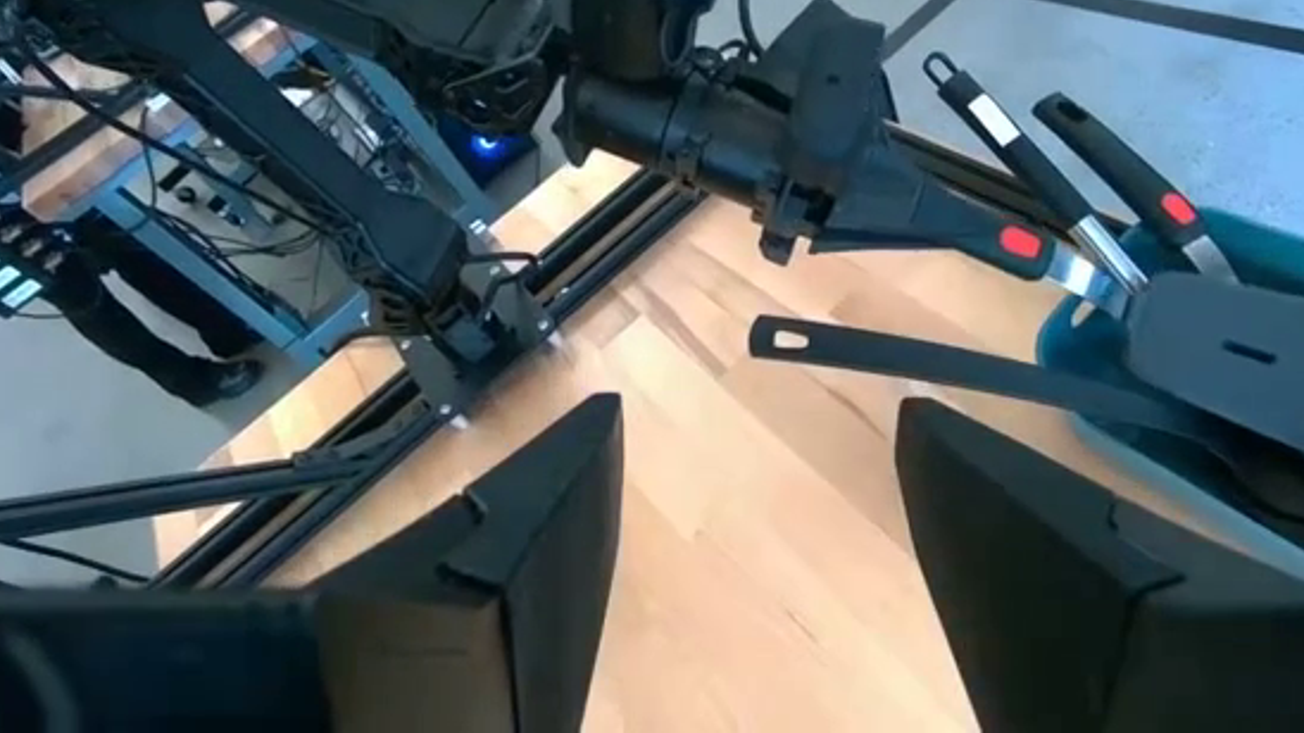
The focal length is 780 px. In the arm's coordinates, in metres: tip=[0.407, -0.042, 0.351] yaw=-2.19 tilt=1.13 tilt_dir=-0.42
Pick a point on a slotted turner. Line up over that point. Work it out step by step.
Slotted turner: pixel (1295, 362)
Going straight down, the gripper lands: below the image
Offset right in the image: about 0.175 m
Offset up in the image: about 0.165 m
Image right, in the arm's axes = (cos(yaw), sin(yaw)) = (cos(-2.19), sin(-2.19)) = (-0.580, -0.814)
Image up, in the arm's axes = (-sin(yaw), cos(yaw)) = (0.814, -0.580)
Move = offset right * image right + offset up * image up = 0.175 * (-0.580, -0.814) + 0.165 * (0.814, -0.580) = (0.033, -0.238) m
Goal = tip + move = (0.407, -0.042) + (0.033, -0.238) = (0.440, -0.280) m
Length of the move = sqrt(0.033^2 + (-0.238)^2) = 0.240 m
Lined up before the move (within 0.02 m)? 0.240 >= 0.02, so no
